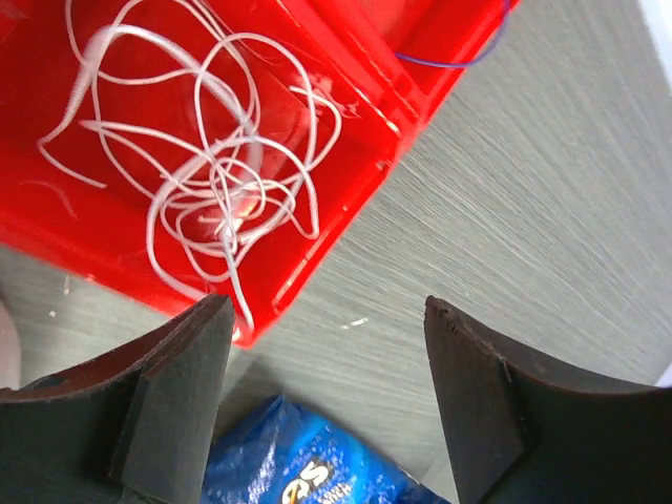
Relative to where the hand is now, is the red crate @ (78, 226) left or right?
Left.
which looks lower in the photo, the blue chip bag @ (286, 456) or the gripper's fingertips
In the photo, the blue chip bag @ (286, 456) appears lower than the gripper's fingertips.
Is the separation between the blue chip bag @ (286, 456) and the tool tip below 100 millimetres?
no
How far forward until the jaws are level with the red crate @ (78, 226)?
2.2 centimetres ahead.
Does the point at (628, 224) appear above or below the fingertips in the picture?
The point at (628, 224) appears above the fingertips in the picture.
